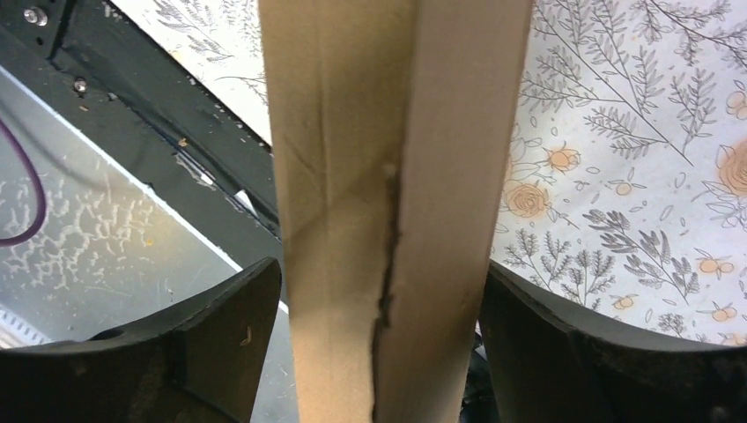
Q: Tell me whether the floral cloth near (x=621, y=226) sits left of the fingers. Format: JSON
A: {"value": false}
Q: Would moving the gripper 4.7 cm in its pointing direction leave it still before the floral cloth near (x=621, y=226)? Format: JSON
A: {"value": true}
